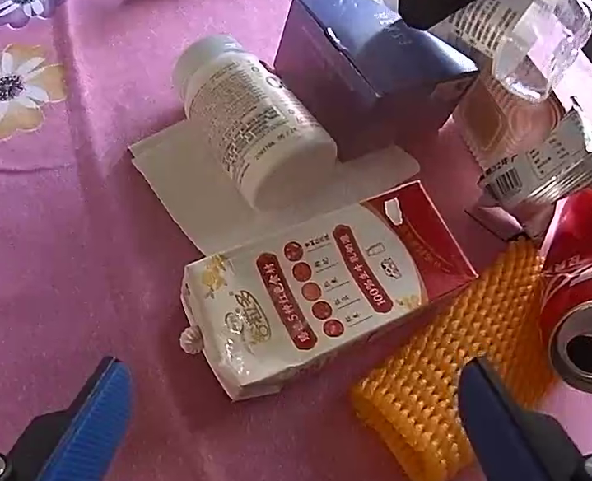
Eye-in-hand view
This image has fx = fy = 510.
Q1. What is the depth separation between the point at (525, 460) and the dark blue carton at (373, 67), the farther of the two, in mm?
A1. 148

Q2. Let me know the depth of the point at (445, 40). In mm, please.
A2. 224

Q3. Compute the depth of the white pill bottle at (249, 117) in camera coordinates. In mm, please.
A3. 211

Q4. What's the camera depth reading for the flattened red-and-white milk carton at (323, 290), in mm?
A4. 198

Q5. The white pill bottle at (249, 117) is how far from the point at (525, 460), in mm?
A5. 173

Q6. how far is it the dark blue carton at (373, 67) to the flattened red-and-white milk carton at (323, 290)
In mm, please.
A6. 108

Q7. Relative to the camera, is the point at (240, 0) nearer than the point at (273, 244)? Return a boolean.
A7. False

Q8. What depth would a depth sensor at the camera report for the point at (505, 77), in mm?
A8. 204

